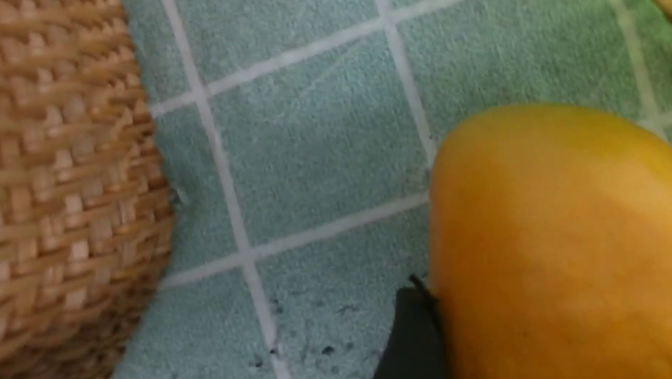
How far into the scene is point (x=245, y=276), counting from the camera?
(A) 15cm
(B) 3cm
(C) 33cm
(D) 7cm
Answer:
A
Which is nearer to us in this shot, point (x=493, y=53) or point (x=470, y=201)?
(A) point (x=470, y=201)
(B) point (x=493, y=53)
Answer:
A
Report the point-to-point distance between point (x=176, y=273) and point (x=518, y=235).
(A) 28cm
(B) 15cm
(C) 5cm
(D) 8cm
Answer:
D
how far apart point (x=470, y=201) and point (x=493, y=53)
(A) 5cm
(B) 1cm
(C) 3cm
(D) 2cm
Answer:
A
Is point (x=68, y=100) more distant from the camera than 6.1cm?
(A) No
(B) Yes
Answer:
B
